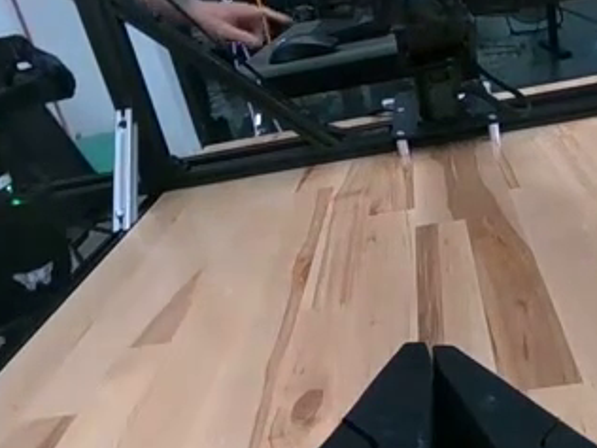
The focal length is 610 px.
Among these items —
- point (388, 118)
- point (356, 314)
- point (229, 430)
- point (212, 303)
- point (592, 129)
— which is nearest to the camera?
point (229, 430)

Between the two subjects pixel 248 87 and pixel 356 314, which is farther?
pixel 248 87

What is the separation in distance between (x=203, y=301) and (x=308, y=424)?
19.4 cm

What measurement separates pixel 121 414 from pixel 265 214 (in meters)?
0.300

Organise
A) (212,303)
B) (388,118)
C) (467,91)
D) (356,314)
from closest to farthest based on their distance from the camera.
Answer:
(356,314) → (212,303) → (467,91) → (388,118)

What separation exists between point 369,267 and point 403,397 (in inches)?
16.34

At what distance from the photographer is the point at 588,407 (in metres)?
0.293

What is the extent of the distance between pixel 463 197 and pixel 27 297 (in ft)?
1.405

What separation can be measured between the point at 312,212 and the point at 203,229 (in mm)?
119

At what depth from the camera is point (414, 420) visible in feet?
0.236

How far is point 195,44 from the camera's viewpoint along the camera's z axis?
751 millimetres

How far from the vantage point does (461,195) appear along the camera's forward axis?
0.575 meters

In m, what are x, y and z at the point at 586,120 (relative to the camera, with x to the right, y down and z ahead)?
(0.335, -0.121, 0.681)

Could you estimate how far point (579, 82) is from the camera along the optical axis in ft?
2.590

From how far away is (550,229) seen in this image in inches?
18.55

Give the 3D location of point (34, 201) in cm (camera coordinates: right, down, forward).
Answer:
(-35.4, -2.9, 88.2)

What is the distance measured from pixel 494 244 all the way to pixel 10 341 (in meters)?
0.399

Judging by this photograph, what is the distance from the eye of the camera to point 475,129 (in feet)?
2.330

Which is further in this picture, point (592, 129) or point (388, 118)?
point (388, 118)

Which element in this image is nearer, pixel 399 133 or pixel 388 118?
pixel 399 133

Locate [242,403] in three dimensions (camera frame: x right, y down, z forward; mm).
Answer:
(-33, 110, 373)

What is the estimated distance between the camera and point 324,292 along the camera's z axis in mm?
475

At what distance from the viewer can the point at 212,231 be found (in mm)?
645
